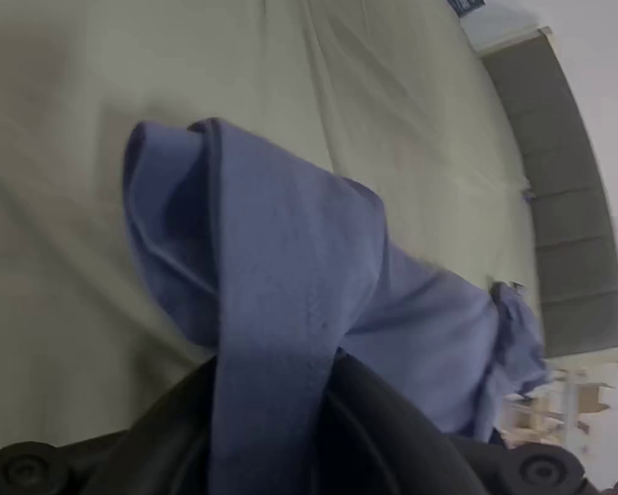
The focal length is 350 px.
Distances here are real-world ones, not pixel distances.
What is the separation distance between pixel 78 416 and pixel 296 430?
0.199ft

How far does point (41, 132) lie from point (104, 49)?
0.123 feet

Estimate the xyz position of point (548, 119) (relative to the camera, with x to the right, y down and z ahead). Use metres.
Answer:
(0.833, -0.394, 0.973)

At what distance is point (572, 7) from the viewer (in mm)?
898

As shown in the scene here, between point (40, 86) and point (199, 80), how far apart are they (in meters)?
0.06

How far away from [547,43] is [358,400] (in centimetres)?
151.2

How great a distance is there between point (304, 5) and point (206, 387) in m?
0.23

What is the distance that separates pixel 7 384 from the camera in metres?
0.06

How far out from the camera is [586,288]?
842mm

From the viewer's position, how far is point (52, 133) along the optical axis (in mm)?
78

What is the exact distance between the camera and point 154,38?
0.11 m

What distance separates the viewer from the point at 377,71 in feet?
0.91

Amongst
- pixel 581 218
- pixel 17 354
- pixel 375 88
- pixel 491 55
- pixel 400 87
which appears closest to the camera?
pixel 17 354

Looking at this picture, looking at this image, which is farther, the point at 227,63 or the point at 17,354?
the point at 227,63

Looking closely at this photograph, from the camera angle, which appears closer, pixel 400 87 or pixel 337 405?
pixel 337 405

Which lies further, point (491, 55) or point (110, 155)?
point (491, 55)

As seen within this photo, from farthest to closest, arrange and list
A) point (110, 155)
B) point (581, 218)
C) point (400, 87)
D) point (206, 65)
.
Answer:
point (581, 218)
point (400, 87)
point (206, 65)
point (110, 155)

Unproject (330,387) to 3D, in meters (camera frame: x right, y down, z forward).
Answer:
(0.006, 0.037, 0.089)

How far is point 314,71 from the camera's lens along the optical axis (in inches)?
7.61

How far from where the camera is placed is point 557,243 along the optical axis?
35.96 inches

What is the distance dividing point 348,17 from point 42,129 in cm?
26.2

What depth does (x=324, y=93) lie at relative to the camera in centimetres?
20.0

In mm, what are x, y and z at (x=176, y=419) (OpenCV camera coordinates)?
(-28, 39, 69)
